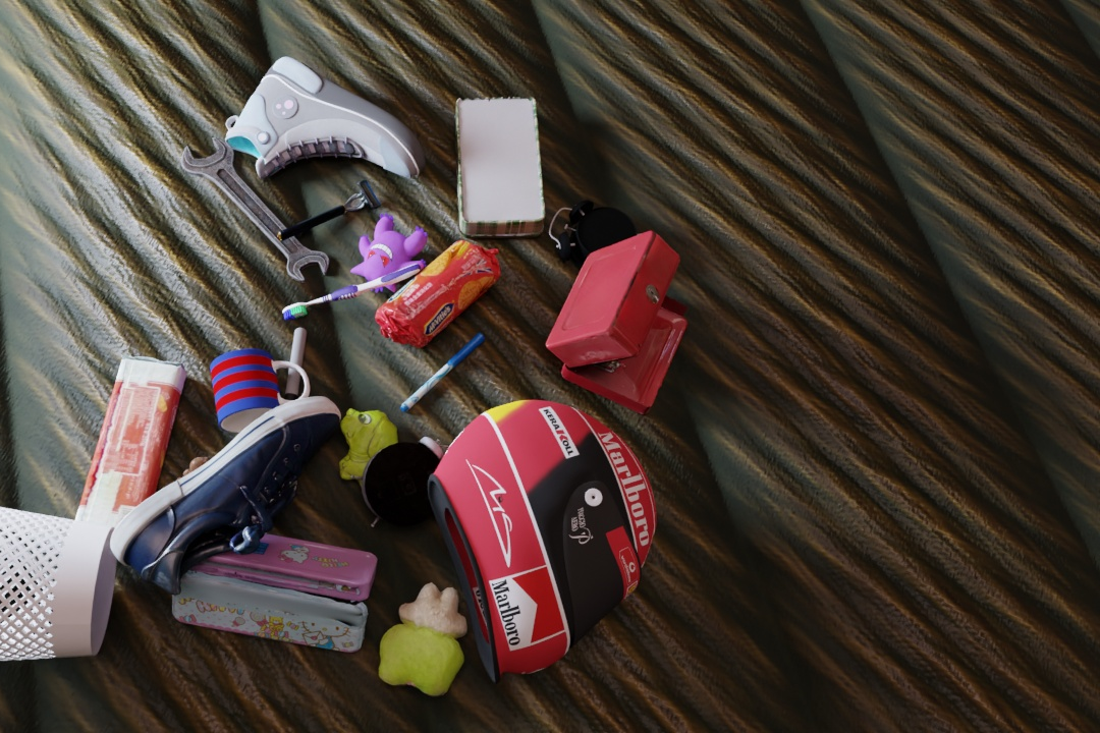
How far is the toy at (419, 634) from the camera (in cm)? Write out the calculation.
Edges: (430, 582), (430, 696)
Physical size ~ 12.4 cm
Size in pixels = 696 - 582 = 114 px
Focal length ~ 930 px
Depth = focal length * physical size / size in pixels = 930 * 12.4 / 114 = 101.2 cm
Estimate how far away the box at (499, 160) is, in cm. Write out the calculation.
Edges: (498, 98), (502, 238)
Physical size ~ 18.9 cm
Size in pixels = sqrt((502 - 498)**2 + (238 - 98)**2) = 140 px
Depth = focal length * physical size / size in pixels = 930 * 18.9 / 140 = 125.5 cm
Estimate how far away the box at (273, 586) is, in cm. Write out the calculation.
Edges: (182, 579), (367, 611)
Physical size ~ 20.8 cm
Size in pixels = sqrt((367 - 182)**2 + (611 - 579)**2) = 188 px
Depth = focal length * physical size / size in pixels = 930 * 20.8 / 188 = 102.9 cm
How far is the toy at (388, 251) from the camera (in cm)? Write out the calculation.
Edges: (391, 216), (365, 280)
Physical size ~ 8.8 cm
Size in pixels = sqrt((391 - 365)**2 + (280 - 216)**2) = 69 px
Depth = focal length * physical size / size in pixels = 930 * 8.8 / 69 = 118.6 cm
